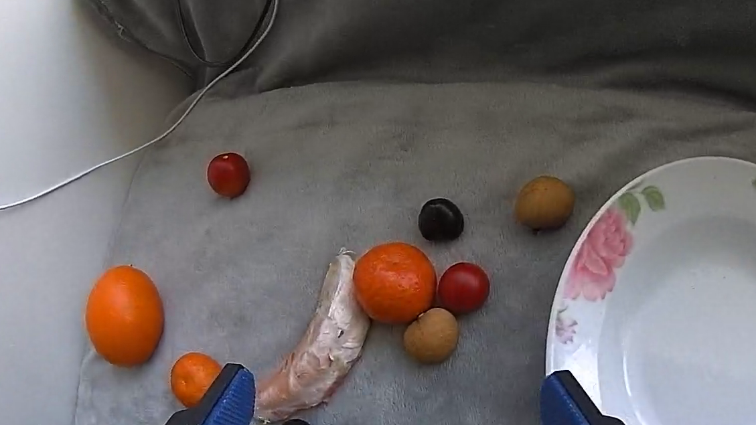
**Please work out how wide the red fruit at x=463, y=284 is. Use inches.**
0.9 in.

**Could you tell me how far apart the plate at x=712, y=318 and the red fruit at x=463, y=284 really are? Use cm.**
12.7 cm.

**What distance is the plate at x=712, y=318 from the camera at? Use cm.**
15.3 cm.

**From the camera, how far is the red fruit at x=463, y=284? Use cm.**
19.0 cm.

